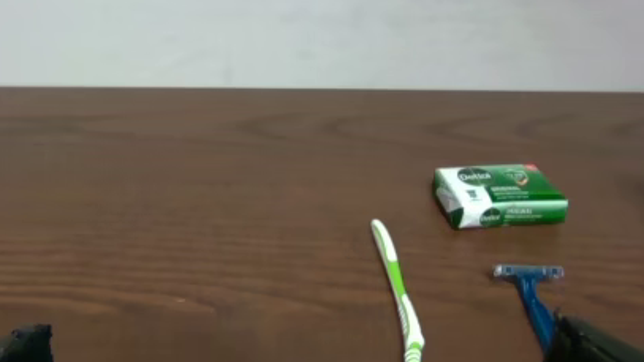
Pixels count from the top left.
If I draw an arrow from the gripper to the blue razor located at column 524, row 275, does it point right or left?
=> Right
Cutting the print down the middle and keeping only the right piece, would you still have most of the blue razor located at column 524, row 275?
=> Yes
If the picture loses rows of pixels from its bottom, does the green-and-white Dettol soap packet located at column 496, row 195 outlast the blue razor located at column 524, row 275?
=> Yes
